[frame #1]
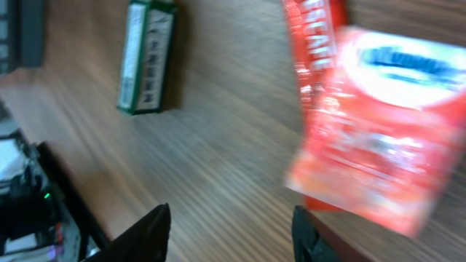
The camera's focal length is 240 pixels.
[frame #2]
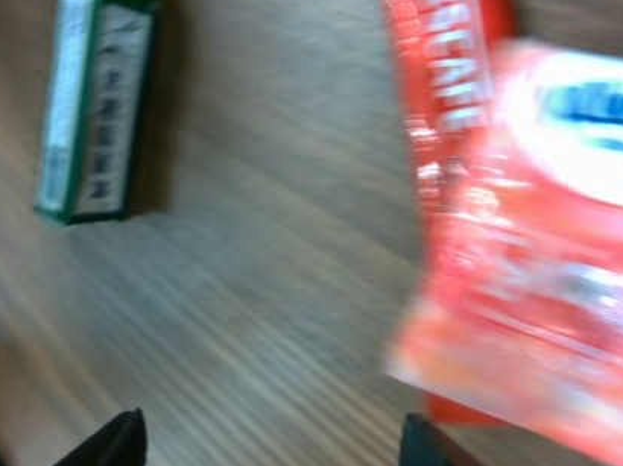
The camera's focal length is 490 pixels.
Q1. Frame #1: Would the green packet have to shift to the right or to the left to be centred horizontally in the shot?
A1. Right

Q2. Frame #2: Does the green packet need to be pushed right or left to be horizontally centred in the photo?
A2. Right

